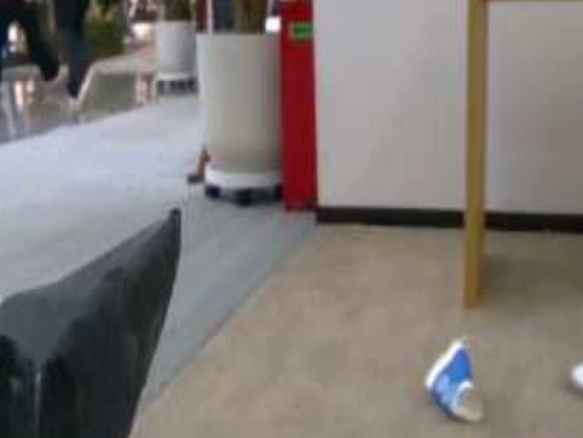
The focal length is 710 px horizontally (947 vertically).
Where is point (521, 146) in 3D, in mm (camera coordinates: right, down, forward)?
(689, -163, 2040)

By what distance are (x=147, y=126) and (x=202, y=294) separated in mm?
2716

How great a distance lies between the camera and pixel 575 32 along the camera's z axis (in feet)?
6.418

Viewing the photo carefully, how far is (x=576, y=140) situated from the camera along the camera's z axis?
198.4 cm

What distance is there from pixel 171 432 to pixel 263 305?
50.9cm

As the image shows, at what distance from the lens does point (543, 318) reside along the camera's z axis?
4.817 feet

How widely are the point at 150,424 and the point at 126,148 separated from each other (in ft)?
8.716

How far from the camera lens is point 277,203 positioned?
2556 millimetres

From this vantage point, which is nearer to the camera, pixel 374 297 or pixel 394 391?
pixel 394 391

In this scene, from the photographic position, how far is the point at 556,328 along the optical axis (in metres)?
1.416

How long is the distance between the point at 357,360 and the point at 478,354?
23.8 cm

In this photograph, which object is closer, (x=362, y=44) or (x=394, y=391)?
(x=394, y=391)

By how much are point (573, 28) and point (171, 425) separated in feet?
4.667

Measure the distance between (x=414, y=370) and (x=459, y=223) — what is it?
2.857 ft

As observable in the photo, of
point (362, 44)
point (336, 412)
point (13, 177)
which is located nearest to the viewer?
point (336, 412)

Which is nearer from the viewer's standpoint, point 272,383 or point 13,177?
point 272,383

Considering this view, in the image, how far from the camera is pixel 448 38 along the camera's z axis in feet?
6.789

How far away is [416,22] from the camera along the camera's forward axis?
6.876 ft

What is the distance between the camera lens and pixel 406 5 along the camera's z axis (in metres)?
2.100

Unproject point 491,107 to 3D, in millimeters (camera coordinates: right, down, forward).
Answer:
(600, -250, 2058)

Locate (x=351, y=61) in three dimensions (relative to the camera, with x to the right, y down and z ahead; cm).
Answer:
(19.0, -35.9, 217.2)

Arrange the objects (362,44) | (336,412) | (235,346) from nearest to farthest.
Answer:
1. (336,412)
2. (235,346)
3. (362,44)

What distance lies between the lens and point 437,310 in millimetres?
1570
